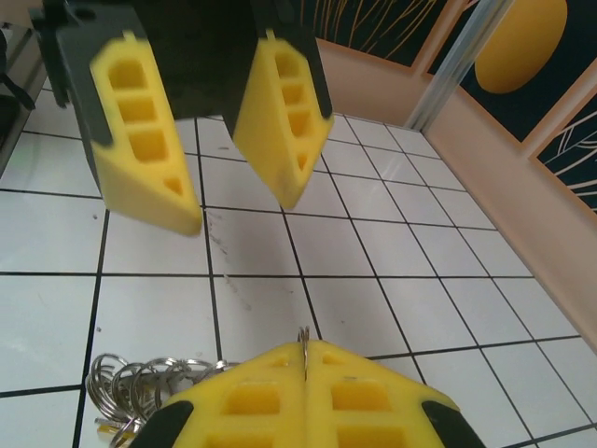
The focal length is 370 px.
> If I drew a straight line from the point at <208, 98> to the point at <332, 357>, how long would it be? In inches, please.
5.6 inches
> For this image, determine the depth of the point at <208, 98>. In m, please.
0.178 meters
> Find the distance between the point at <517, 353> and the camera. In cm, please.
44.0 centimeters
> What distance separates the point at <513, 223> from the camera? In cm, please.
65.6 centimeters
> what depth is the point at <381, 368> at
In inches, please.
3.0 inches
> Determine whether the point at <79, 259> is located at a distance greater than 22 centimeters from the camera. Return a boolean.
true
